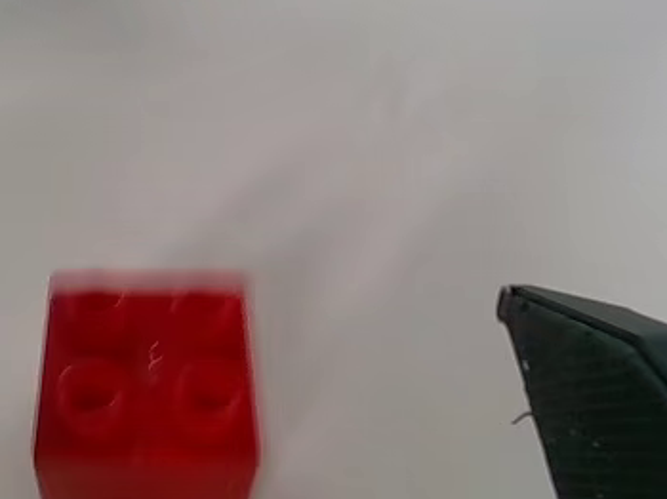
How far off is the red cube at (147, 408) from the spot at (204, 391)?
Approximately 0.008 metres.
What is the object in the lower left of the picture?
A red toy building brick
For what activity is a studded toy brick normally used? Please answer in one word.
Building
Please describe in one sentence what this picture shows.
A red toy building brick with round studs rests on a plain, pale surface, with a dark, ridged gripper finger visible at the right edge.
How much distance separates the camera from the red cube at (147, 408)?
Around 0.104 metres.
